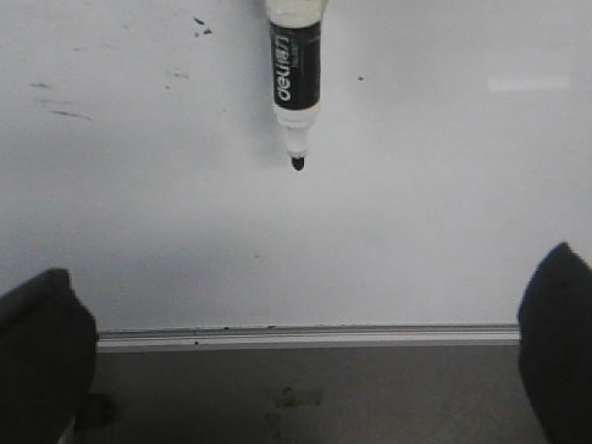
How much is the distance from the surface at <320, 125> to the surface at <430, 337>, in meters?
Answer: roughly 0.155 m
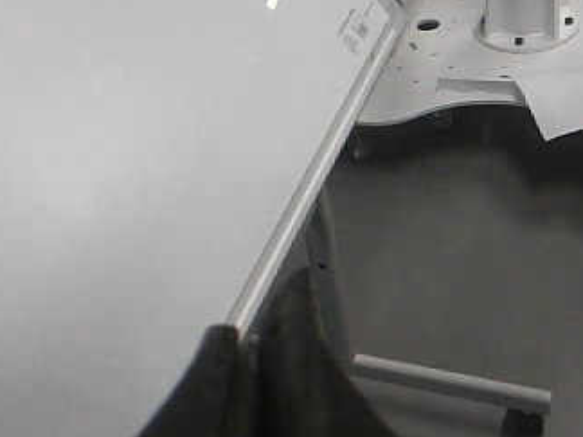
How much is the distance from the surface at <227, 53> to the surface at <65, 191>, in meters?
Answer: roughly 0.171 m
